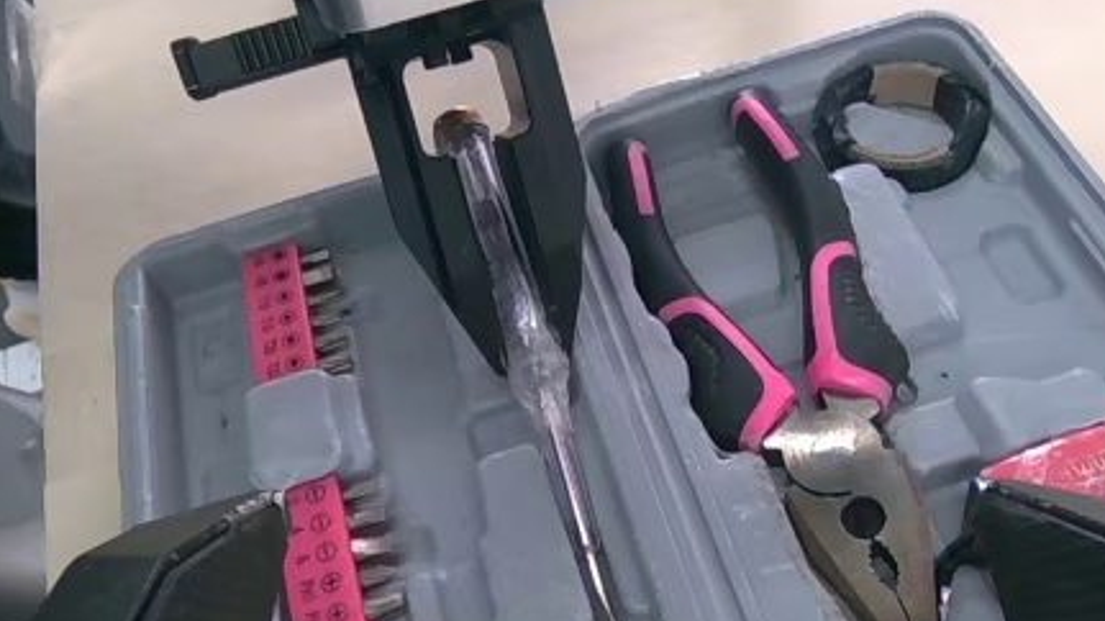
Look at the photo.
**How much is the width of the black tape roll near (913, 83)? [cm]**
4.5 centimetres

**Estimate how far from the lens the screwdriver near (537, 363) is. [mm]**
237 millimetres

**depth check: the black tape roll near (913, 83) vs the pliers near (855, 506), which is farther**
the black tape roll

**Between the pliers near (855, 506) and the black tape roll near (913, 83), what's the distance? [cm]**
13.6 centimetres

